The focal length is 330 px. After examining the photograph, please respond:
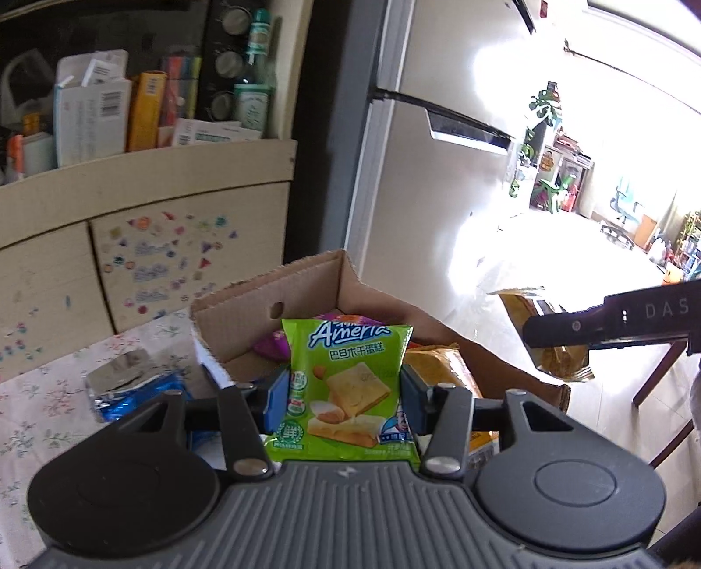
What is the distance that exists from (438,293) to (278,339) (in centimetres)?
54.3

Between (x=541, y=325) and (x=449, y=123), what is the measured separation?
16.54 inches

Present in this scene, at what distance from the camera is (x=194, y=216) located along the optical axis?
33.9 centimetres

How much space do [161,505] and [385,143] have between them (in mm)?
414

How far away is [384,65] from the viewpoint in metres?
0.344

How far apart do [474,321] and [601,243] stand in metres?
2.848

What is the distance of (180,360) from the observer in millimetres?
311

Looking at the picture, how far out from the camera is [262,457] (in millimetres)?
62

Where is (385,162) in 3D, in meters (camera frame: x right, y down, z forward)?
(0.049, -0.170, 0.395)

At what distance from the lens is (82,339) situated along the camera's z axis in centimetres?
28.2

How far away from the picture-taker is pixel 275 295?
31.8cm

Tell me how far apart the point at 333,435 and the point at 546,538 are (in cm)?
9.6

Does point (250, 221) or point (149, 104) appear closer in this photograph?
point (149, 104)

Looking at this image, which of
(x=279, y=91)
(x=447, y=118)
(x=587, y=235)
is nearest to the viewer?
(x=279, y=91)

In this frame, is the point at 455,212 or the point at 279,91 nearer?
the point at 279,91

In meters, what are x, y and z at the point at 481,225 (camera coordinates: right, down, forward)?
(0.346, -0.176, 0.781)

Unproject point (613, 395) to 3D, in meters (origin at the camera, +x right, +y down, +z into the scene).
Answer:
(0.663, 0.253, 0.580)

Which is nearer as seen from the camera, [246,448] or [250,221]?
[246,448]

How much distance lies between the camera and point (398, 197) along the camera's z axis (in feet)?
1.469

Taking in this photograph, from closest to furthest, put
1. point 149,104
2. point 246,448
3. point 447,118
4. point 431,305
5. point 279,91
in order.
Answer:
point 246,448
point 149,104
point 279,91
point 447,118
point 431,305

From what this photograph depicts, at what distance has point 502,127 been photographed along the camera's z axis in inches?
24.50

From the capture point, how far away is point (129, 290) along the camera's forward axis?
12.37 inches

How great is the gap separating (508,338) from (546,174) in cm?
281.4
